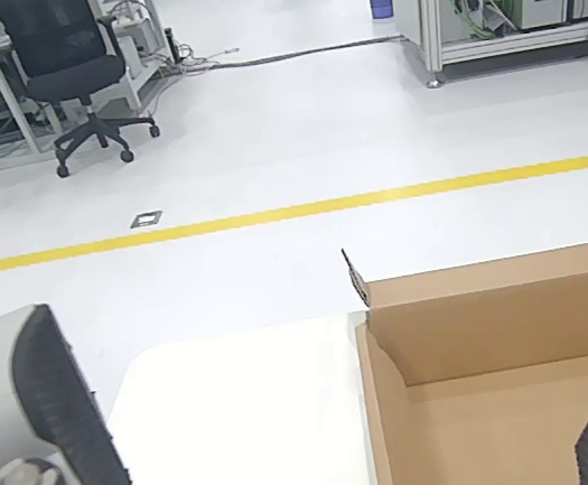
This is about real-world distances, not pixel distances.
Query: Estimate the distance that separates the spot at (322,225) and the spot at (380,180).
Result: ~0.38 m
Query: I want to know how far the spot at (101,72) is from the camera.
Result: ~3.07 m
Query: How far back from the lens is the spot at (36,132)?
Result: ~3.69 m
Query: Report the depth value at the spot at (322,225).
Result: ~2.08 m
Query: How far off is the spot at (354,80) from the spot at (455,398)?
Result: ~3.26 m
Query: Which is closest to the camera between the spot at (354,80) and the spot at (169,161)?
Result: the spot at (169,161)
